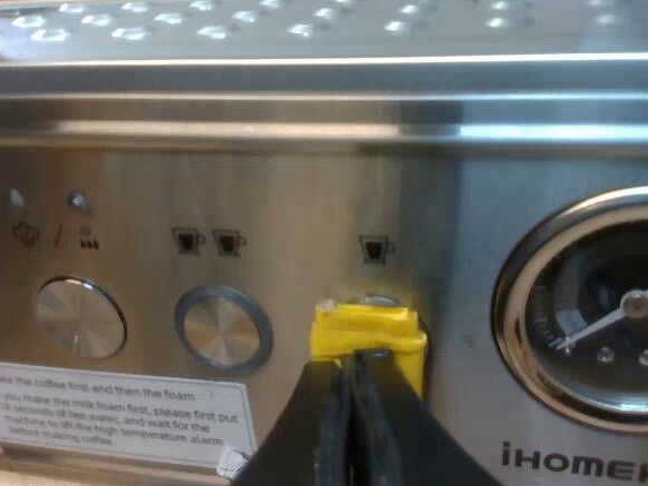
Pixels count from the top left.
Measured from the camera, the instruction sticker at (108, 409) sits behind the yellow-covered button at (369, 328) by 1.1 inches.
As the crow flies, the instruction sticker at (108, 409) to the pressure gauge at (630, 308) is 4.3 inches.
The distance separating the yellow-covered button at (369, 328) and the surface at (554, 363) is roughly 1.3 inches.
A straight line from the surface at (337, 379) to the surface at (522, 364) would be 1.5 inches long.
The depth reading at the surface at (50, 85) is 4.6 inches.
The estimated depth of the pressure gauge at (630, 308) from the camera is 4.5 inches.
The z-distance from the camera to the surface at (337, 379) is 4.2 inches.
